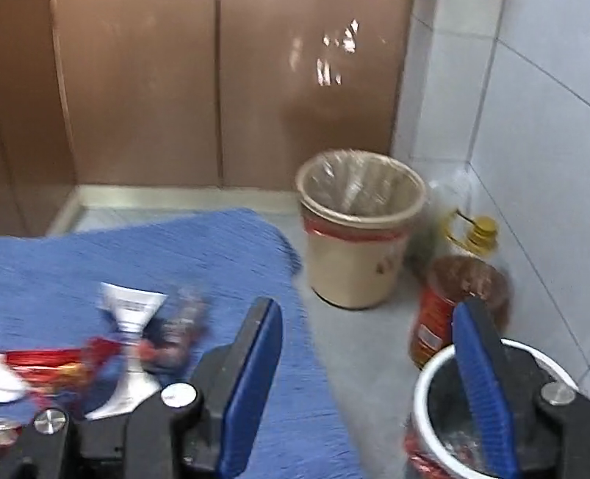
What's the depth to the oil bottle at (436, 315) (cm)? Number only.
79.4

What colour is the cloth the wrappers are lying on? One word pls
Blue

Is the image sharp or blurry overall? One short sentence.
It's a bit blurry, especially around the wrappers on the left.

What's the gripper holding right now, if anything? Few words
Nothing, jaws are open

point (463, 322) vs point (537, 206), which is further away
point (537, 206)

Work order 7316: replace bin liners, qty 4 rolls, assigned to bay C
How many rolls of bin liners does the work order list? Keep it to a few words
4 rolls

